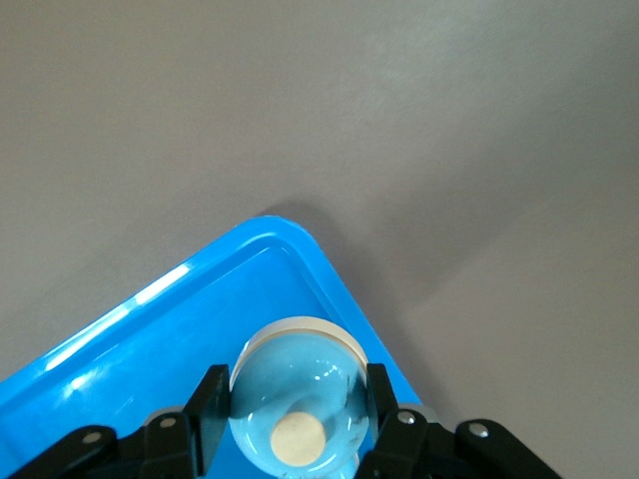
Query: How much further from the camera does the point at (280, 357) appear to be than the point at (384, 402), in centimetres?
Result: 2.7
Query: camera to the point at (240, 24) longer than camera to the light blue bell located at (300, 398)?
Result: Yes
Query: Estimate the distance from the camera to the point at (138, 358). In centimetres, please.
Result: 29.7
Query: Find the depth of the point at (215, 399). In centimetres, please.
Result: 13.4
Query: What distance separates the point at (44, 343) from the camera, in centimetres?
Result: 30.0
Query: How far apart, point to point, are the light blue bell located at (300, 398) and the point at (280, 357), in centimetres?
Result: 1.8
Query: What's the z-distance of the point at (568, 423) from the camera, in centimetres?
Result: 30.2
